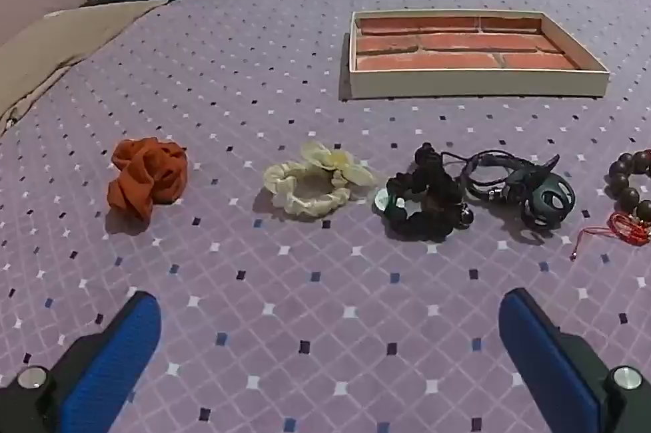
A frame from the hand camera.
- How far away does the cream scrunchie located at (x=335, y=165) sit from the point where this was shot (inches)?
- It's 13.0in away.
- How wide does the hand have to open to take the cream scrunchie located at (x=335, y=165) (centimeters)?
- 7.3cm wide.
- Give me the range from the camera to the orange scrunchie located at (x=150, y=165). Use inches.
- The camera is 12.4in from the orange scrunchie located at (x=150, y=165).
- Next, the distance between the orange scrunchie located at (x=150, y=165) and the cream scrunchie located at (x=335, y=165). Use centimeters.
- It comes to 15.2cm.
